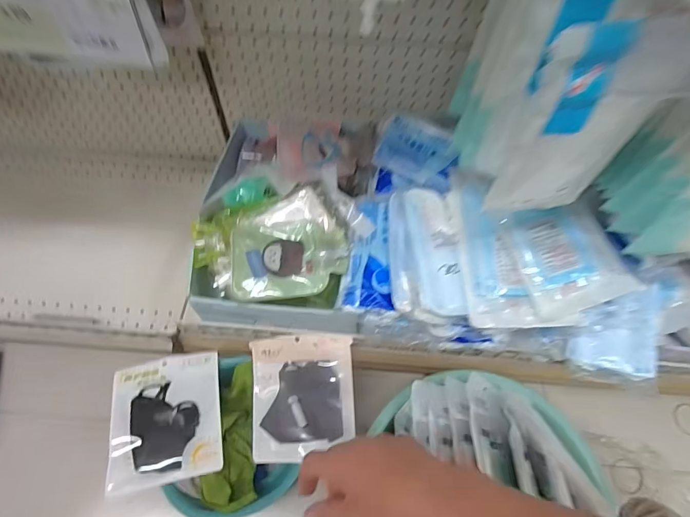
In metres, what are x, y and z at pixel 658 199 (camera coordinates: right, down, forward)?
(0.322, -0.060, 0.406)

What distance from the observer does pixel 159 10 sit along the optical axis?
542 millimetres

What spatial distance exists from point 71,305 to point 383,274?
1.780 feet

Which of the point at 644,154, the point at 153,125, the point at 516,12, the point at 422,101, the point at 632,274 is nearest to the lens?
the point at 516,12

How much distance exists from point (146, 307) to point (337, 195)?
0.386 metres

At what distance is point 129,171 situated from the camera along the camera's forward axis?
2.734 feet

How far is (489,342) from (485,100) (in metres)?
0.322

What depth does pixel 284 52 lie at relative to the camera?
25.64 inches

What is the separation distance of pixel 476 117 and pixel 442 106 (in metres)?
0.265

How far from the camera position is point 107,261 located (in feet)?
2.395

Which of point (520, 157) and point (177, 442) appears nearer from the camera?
point (520, 157)

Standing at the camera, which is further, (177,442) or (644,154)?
(177,442)

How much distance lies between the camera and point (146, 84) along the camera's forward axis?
28.49 inches

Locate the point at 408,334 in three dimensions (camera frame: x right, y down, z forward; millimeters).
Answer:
(92, 111, 577)

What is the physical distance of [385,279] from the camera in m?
0.562

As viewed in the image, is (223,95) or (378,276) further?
(223,95)

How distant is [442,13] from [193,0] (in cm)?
36.9

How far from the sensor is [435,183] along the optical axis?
2.118ft

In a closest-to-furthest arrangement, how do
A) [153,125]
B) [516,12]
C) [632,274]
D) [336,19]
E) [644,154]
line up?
[516,12]
[644,154]
[632,274]
[336,19]
[153,125]

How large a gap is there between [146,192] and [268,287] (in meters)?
0.416

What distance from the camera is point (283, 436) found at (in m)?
0.627

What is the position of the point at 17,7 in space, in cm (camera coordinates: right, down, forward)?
(-17.6, -13.5, 21.2)

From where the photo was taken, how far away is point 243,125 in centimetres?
76.4
